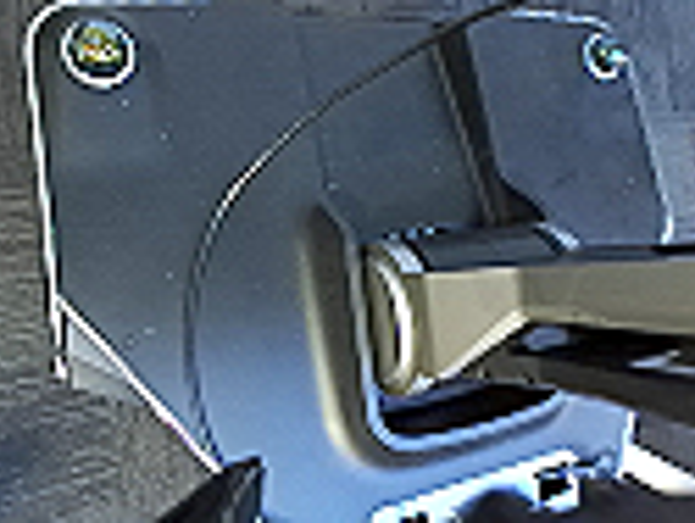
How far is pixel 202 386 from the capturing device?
0.379 meters

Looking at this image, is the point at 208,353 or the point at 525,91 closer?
the point at 208,353

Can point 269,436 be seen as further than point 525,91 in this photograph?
No

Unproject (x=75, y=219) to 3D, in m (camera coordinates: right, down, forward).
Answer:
(-0.206, -0.032, 0.367)

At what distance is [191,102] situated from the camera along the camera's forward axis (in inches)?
16.35

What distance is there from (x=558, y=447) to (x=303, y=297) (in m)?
0.297

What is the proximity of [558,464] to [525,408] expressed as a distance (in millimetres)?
79

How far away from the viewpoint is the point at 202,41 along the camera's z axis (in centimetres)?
42.9

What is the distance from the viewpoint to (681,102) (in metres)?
1.060

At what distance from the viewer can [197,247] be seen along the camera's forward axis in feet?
1.299

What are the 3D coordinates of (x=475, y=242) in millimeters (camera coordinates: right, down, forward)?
(101, -15, 401)

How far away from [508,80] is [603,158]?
0.144 metres

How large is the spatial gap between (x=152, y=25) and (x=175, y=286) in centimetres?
22.1

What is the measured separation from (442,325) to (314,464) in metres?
0.166

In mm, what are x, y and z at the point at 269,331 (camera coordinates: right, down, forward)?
(-64, 57, 405)

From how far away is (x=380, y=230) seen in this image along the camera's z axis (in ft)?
1.597

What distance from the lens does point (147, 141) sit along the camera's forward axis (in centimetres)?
39.5

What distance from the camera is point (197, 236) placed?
0.398m

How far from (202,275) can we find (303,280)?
0.271 ft

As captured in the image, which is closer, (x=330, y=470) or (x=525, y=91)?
(x=330, y=470)

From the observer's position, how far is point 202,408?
376mm
